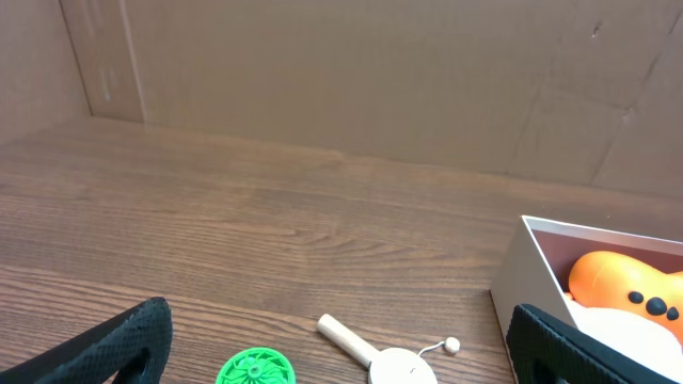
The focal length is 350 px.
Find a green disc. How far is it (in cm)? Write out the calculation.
Location: (259, 366)
Edge pixels: (224, 365), (291, 365)
Size in the image = 291 - 224 = 67 px
Real size ~ 4.5 cm
Depth = focal length * real size / size in the image = 350 * 4.5 / 67 = 23.5 cm
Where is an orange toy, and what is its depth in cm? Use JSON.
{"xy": [615, 282], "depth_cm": 28.4}
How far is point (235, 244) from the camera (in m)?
0.374
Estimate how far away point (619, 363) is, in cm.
6.3
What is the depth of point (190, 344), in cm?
26.7
